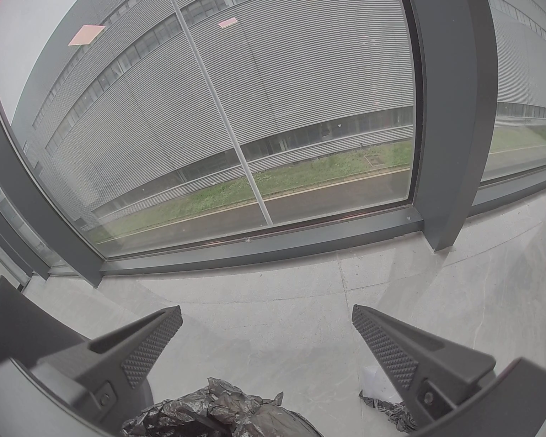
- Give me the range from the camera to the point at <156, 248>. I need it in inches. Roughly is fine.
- about 26 inches
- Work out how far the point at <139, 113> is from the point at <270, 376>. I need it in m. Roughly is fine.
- about 0.65 meters
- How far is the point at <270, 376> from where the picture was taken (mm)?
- about 308 millimeters
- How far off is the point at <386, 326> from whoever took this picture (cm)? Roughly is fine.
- about 7 centimeters
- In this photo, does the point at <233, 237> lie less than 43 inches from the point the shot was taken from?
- yes
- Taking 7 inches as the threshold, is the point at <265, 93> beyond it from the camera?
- yes
